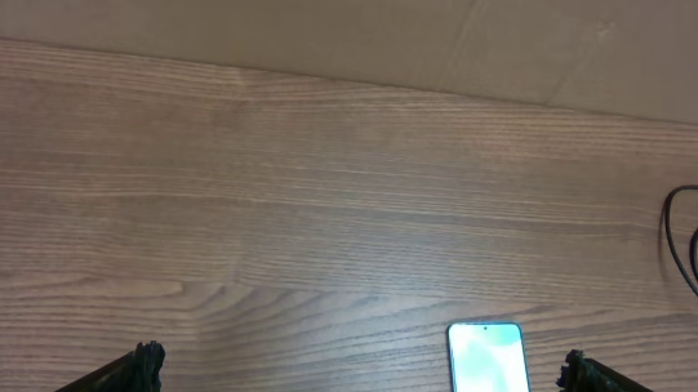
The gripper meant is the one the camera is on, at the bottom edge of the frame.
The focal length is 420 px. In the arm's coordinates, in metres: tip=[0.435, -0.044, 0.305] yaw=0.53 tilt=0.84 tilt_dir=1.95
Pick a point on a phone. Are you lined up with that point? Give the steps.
Phone: at (489, 369)
Going straight down, the gripper lands at: (310, 385)
Offset right in the image ≈ 0.170 m
Offset up in the image ≈ 0.017 m
Image right, in the arm's axes = (cos(yaw), sin(yaw)) = (cos(0.53), sin(0.53)) = (0.863, 0.506)
Image up, in the arm's axes = (-sin(yaw), cos(yaw)) = (-0.506, 0.863)
Move = offset right × image right + offset up × image up = 0.170 × (0.863, 0.506) + 0.017 × (-0.506, 0.863) = (0.138, 0.101) m
Target = tip + move = (0.435, -0.044) + (0.138, 0.101) = (0.573, 0.057) m
Length of the move = √(0.138² + 0.101²) = 0.171 m
Lined up (within 0.02 m)? 0.171 ≥ 0.02, so no
